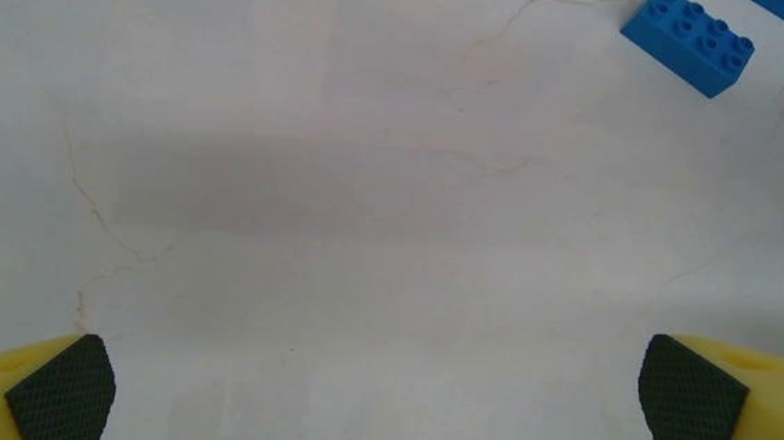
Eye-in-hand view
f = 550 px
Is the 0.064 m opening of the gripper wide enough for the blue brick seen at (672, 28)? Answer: Yes.
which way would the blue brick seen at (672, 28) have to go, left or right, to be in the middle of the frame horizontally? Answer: left
